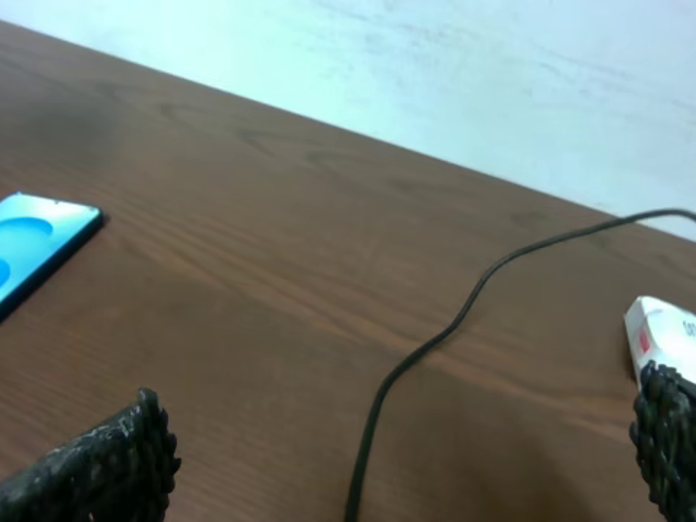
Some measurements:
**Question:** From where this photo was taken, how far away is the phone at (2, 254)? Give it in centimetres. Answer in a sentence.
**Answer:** The z-distance from the camera to the phone at (2, 254) is 31.1 centimetres.

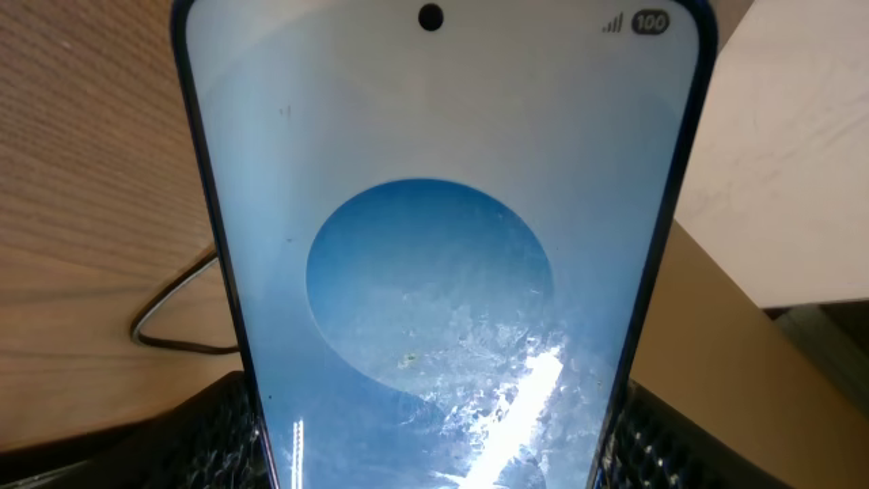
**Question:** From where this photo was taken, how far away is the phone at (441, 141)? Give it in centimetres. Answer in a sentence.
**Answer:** The z-distance from the camera to the phone at (441, 141) is 6.3 centimetres.

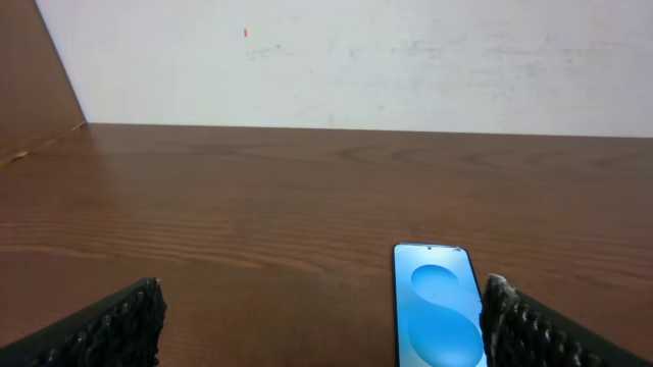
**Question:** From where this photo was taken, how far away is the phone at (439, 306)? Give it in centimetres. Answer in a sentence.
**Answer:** The z-distance from the camera to the phone at (439, 306) is 27.5 centimetres.

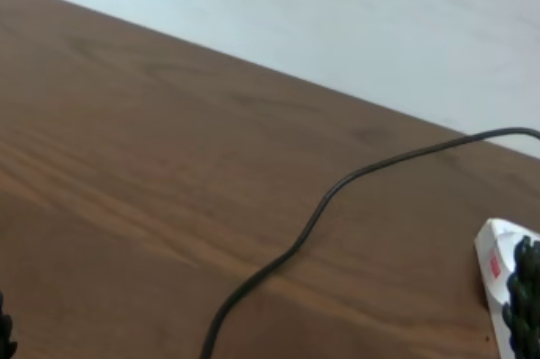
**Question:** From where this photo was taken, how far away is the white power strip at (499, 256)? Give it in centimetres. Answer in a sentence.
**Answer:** The z-distance from the camera to the white power strip at (499, 256) is 33.6 centimetres.

